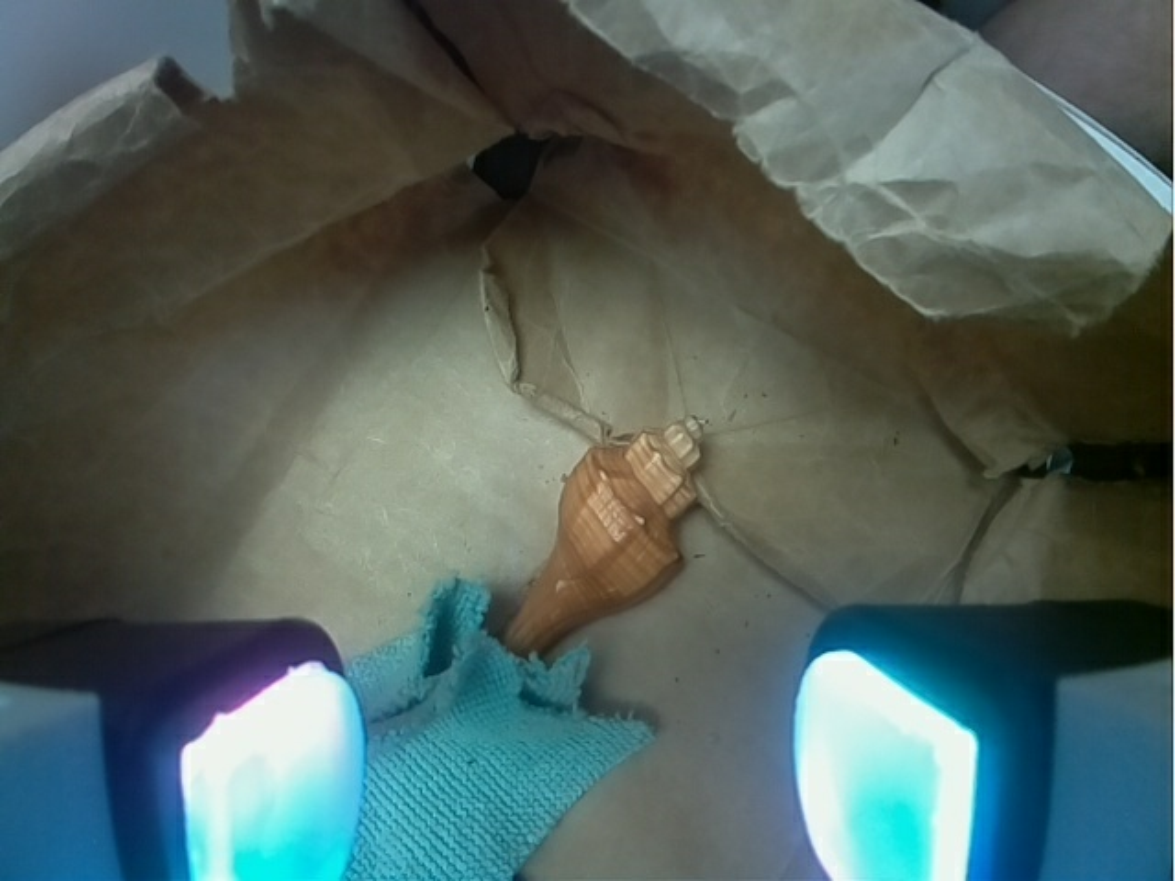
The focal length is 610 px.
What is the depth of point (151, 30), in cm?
19.2
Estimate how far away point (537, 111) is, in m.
0.10
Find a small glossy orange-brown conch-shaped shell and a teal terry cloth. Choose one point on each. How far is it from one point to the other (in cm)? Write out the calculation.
Small glossy orange-brown conch-shaped shell: pixel (621, 535), depth ≈ 13.1 cm
Teal terry cloth: pixel (469, 755), depth ≈ 13.9 cm
Offset in the image plane ≈ 6.3 cm
Depth offset = 13.9 - 13.1 = 0.8 cm
Total distance = √(offset in the image plane² + depth offset²) = √(6.3² + 0.8²) = 6.4 cm
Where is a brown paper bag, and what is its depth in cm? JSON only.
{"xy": [333, 384], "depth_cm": 16.0}
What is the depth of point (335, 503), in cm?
16.0
